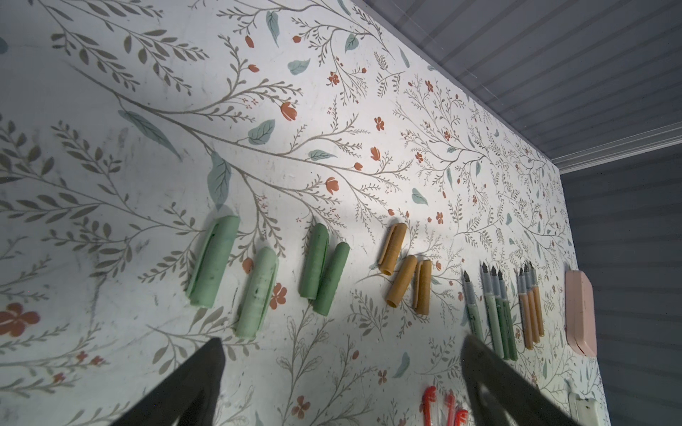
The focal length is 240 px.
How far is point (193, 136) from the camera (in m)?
0.17
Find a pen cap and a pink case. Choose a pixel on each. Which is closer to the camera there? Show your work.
Pen cap: pixel (214, 255), depth ≈ 15.5 cm
Pink case: pixel (581, 330), depth ≈ 48.2 cm
Compare the depths: 15.5 < 48.2
Answer: pen cap
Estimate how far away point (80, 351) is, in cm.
12.1
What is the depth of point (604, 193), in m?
0.65
